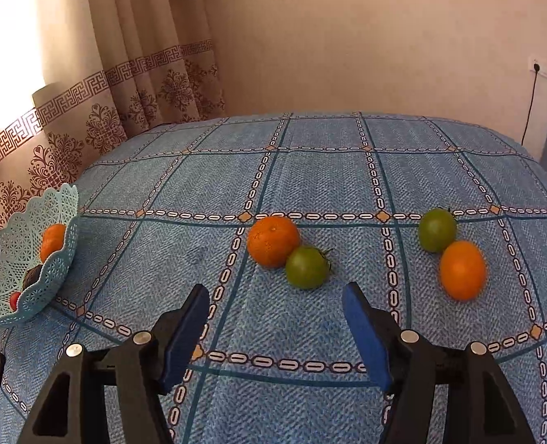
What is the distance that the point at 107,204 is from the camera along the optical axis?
0.284 metres

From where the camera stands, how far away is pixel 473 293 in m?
0.125

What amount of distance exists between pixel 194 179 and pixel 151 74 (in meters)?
0.536

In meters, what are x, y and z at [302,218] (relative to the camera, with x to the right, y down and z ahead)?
(0.026, -0.003, 0.223)

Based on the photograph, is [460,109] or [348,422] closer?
[348,422]

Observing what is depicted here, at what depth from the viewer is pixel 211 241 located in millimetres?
220

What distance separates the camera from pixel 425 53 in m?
0.691

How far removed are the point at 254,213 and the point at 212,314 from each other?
105mm

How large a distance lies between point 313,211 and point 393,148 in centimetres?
16.5

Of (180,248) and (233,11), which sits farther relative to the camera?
(233,11)

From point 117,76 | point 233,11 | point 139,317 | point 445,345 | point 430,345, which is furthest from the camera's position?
point 233,11

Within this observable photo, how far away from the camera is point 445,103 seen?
0.799 m

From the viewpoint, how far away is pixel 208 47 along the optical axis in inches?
32.21

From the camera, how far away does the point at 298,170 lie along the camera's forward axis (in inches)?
10.79

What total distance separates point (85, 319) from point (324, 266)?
20.7cm

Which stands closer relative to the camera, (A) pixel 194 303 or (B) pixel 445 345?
(A) pixel 194 303

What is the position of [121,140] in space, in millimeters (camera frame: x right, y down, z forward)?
(-362, -194, 499)

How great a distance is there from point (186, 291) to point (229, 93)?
1.031 meters

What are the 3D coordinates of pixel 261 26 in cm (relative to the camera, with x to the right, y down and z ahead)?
(-5.0, -76.7, 77.3)

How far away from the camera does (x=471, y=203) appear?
0.196 m

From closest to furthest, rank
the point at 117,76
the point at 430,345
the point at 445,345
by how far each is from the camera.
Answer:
the point at 430,345, the point at 445,345, the point at 117,76

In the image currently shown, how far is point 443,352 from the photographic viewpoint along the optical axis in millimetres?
64

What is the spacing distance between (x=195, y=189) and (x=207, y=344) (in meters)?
0.178
